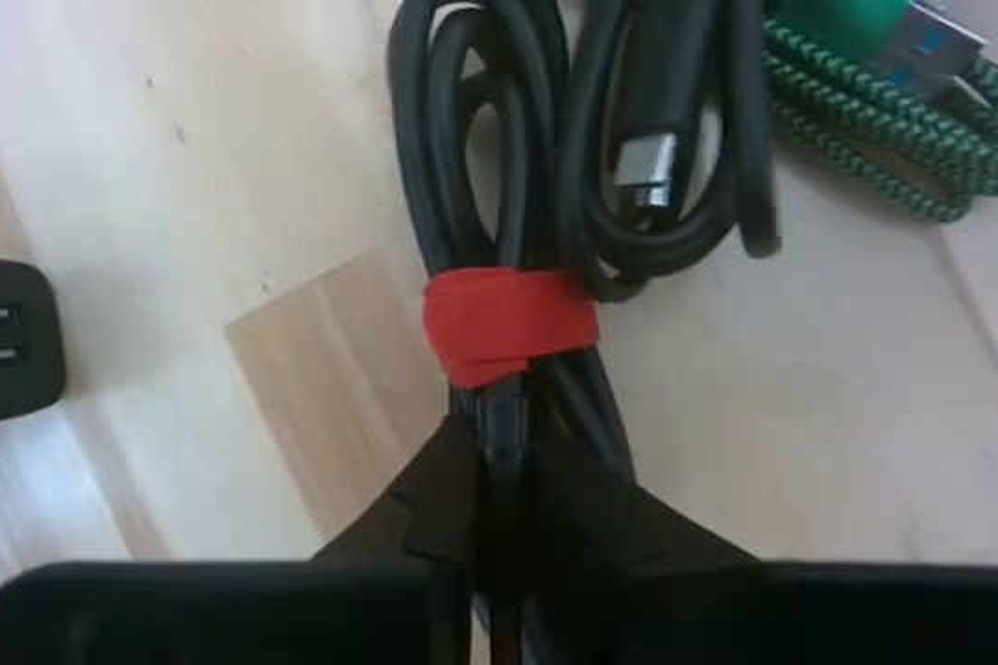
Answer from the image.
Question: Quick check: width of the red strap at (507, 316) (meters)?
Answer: around 0.014 meters

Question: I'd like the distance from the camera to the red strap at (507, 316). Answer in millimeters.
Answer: around 81 millimeters

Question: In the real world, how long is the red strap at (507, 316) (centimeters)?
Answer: around 2.2 centimeters

